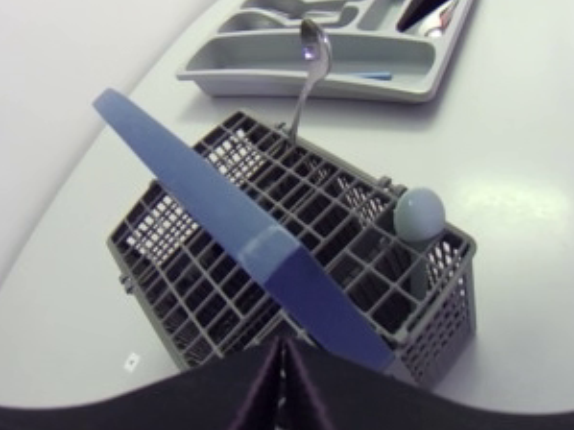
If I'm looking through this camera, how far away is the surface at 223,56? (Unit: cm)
about 61.2 cm
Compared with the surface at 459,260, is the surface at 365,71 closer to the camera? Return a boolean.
false
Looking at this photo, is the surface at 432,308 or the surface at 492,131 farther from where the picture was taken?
the surface at 492,131
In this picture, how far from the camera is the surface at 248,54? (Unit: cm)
about 58.6 cm
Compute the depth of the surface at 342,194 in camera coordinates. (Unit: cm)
about 24.1 cm
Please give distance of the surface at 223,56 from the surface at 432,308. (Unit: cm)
about 52.8 cm
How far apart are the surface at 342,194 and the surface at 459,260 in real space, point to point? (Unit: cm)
about 7.5 cm
